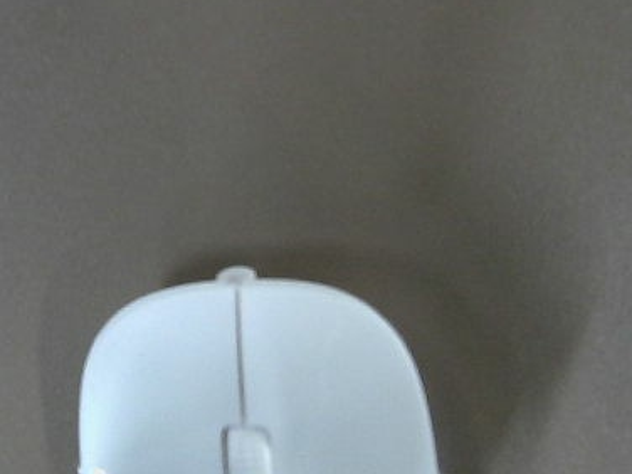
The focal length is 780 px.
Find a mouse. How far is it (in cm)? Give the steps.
Pixel: (259, 451)
Edge pixels: (79, 431), (432, 431)
Size in the image = 432 - 79 = 353 px
Actual size ≈ 5.8 cm
Depth = focal length × actual size / size in the image = 780 × 5.8 / 353 = 12.8 cm
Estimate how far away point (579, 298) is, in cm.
12.5
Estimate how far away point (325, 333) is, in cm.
12.1
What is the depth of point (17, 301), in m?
0.141
